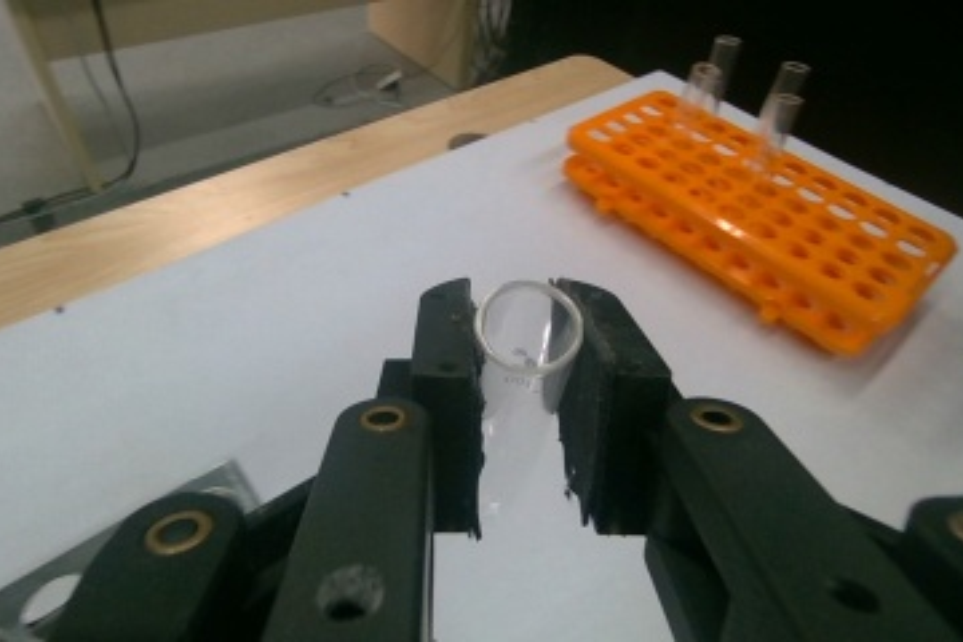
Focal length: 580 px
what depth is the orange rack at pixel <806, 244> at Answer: 0.357 metres
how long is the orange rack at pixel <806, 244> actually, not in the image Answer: 0.242 metres
